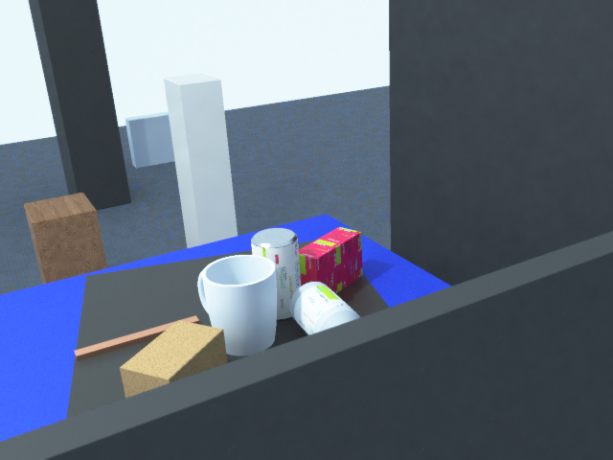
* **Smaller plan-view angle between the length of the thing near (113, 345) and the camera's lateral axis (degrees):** 27
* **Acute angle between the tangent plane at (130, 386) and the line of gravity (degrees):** 0
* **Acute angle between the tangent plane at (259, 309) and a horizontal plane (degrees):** 87
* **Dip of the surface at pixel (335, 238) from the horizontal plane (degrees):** 0
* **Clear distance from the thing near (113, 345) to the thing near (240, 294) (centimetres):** 2.5
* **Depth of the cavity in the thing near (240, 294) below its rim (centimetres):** 10.2
